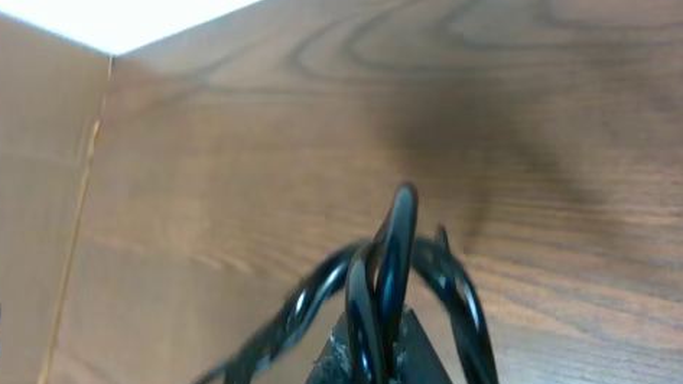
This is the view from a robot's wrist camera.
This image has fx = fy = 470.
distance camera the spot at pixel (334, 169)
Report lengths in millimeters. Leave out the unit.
477
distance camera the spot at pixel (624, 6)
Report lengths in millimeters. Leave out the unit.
318
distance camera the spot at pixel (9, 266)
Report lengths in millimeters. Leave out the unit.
806
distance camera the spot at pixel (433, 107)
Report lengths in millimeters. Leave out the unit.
409
